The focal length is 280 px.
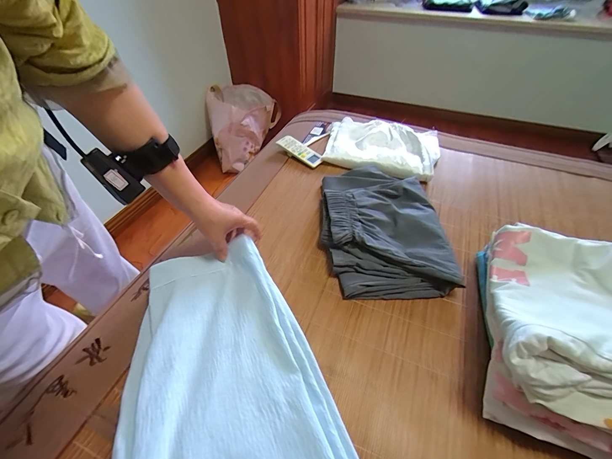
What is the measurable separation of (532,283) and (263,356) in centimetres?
37.5

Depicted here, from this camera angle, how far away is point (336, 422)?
340 mm

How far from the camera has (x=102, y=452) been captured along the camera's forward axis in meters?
0.332

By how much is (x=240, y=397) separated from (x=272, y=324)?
3.85 inches

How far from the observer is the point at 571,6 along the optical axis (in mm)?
1629

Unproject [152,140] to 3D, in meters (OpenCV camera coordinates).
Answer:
(-0.192, -0.111, 0.355)

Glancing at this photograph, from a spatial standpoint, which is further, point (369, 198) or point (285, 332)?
point (369, 198)

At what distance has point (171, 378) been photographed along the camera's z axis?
35.7 centimetres

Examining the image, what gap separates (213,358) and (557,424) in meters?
0.402

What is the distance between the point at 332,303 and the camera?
1.500 feet

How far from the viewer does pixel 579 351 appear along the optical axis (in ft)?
0.930

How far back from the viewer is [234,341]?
0.398 m

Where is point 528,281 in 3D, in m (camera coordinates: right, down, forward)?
(0.301, 0.070, 0.384)

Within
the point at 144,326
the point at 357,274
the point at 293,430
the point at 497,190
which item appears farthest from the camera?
the point at 497,190

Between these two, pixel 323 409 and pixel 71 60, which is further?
pixel 323 409

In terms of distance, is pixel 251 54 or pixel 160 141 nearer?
pixel 160 141

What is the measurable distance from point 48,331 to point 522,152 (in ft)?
3.552

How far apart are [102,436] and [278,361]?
0.224 meters

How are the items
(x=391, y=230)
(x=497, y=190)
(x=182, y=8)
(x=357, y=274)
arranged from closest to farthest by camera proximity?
(x=357, y=274), (x=391, y=230), (x=497, y=190), (x=182, y=8)

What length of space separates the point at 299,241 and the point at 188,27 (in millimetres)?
1602

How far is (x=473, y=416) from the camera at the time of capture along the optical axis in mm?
354

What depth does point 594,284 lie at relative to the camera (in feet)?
1.220

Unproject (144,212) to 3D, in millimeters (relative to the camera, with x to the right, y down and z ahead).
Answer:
(-771, -79, 1359)
